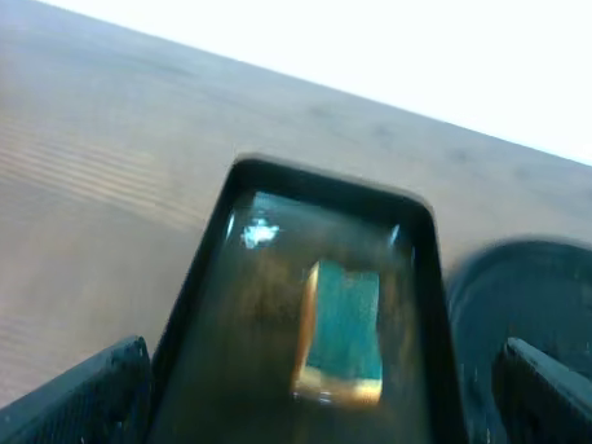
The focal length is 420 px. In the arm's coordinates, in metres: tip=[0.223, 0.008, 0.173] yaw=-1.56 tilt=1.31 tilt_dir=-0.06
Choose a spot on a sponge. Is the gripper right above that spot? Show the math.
Sponge: at (339, 366)
Where the gripper would land: below the picture
Gap right in the picture ≈ 0.052 m
Gap up in the picture ≈ 0.085 m
Picture right, in the arm's axes = (cos(yaw), sin(yaw)) = (cos(-1.56), sin(-1.56)) = (0.011, -1.000)
Picture up, in the arm's axes = (-sin(yaw), cos(yaw)) = (1.000, 0.011)
Move = gap right * picture right + gap up * picture up = 0.052 * (0.011, -1.000) + 0.085 * (1.000, 0.011) = (0.086, -0.051) m
Target = tip + move = (0.223, 0.008) + (0.086, -0.051) = (0.309, -0.043) m
Length of the move = sqrt(0.086^2 + (-0.051)^2) = 0.100 m
Lined up (within 0.02 m)? 0.100 >= 0.02, so no
